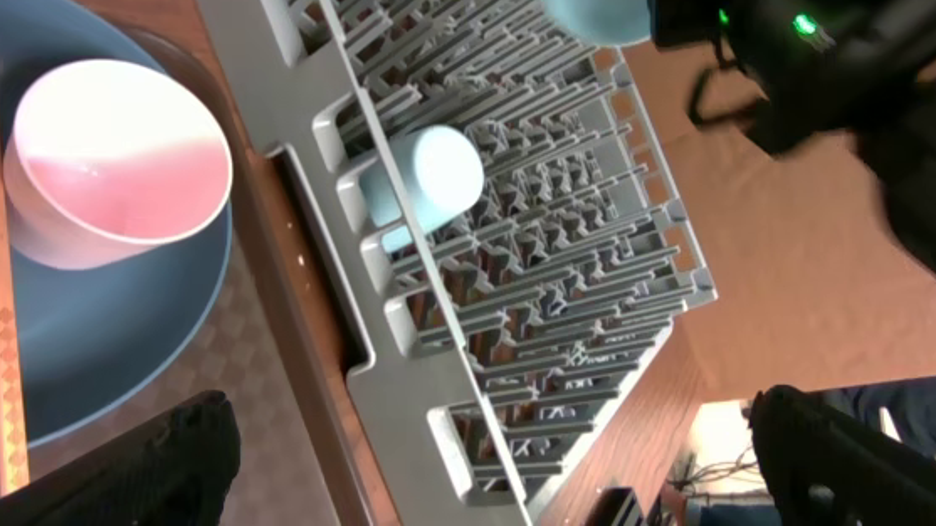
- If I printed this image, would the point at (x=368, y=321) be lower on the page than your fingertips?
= no
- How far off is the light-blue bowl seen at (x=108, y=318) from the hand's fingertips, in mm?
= 241
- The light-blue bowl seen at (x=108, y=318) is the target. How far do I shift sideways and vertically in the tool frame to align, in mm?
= left by 180 and down by 80
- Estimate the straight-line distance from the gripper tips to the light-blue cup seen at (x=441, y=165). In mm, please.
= 254
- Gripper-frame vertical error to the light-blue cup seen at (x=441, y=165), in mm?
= down by 44
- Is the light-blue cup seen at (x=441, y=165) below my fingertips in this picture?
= no
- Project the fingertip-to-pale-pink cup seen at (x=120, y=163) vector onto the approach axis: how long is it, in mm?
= 158
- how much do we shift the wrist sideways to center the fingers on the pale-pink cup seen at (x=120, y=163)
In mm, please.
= left by 166
